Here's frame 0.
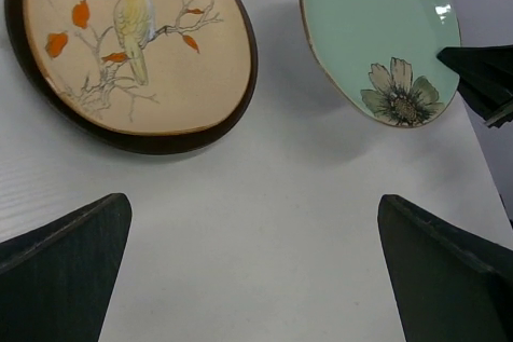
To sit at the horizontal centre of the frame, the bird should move right.
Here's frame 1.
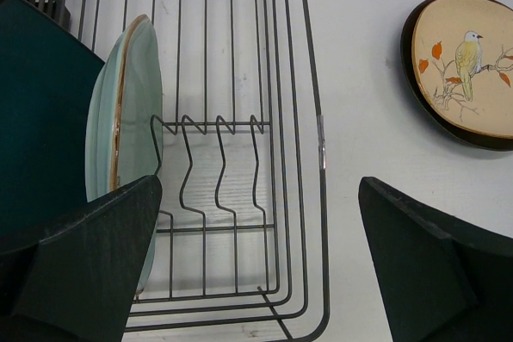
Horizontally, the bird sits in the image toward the right.
